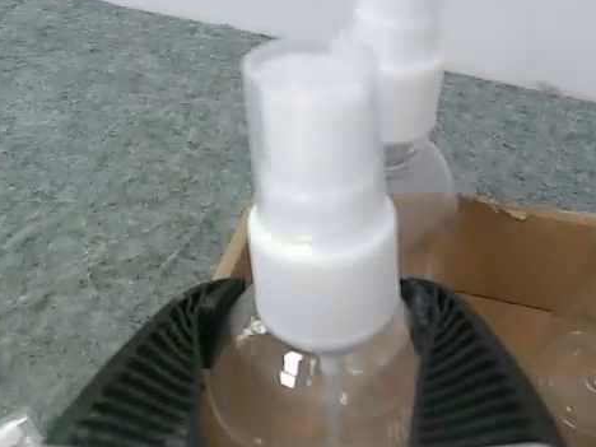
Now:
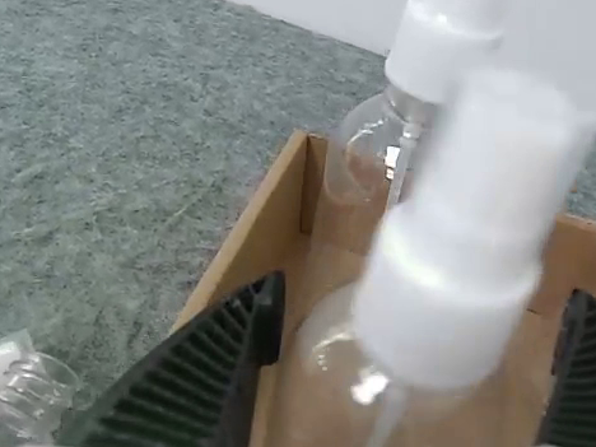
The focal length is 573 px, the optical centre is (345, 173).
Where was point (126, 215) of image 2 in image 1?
[120, 267]
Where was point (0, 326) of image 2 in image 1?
[5, 402]
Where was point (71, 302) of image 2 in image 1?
[73, 366]
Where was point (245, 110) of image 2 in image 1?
[230, 136]
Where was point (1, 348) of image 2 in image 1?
[6, 426]
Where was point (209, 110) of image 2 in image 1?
[194, 142]
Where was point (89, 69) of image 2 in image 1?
[71, 117]
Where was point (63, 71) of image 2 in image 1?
[45, 124]
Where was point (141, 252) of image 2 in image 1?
[138, 304]
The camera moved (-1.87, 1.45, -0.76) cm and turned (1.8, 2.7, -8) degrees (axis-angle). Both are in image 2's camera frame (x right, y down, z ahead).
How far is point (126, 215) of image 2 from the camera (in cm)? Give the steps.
In image 1: (120, 267)
Lens distortion: small
Corrected for the turn = (120, 267) rotated by (-1.8, -2.7, 8) degrees = (75, 253)
Shift in x = 75 - 126 = -51 px
Pixels from centre = 75 - 345 = -270 px
Depth = (focal length * move right - pixels from centre * move ahead) / shift = (573 * (-1.87) - (-270) * (-0.76)) / (-51) = (-1071.51 - 205.2) / (-51) = -1276.71 / (-51) = 25.0 cm
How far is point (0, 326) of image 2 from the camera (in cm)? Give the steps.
In image 1: (5, 402)
Lens distortion: small
Corrected for the turn = (5, 402) rotated by (-1.8, -2.7, 8) degrees = (-69, 377)
Shift in x = -69 - 0 = -69 px
Pixels from centre = -69 - 345 = -414 px
Depth = (focal length * move right - pixels from centre * move ahead) / shift = (573 * (-1.87) - (-414) * (-0.76)) / (-69) = (-1071.51 - 314.64) / (-69) = -1386.15 / (-69) = 20.1 cm
